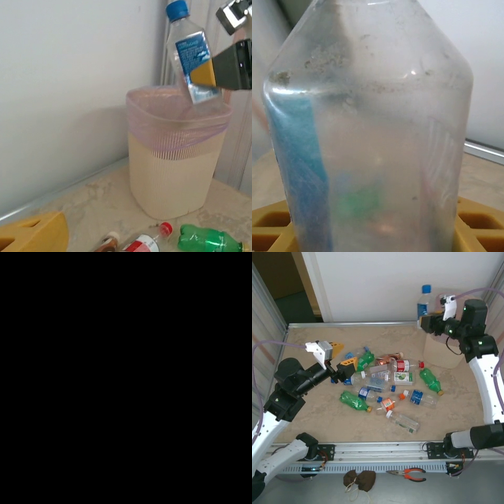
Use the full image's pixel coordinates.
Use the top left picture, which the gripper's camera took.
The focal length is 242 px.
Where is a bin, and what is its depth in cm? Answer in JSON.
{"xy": [173, 164], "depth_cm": 55.8}
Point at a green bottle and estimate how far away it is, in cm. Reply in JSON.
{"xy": [210, 241], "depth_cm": 53.6}
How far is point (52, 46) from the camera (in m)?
0.641
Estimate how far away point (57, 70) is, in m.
0.674
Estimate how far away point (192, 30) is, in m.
0.334
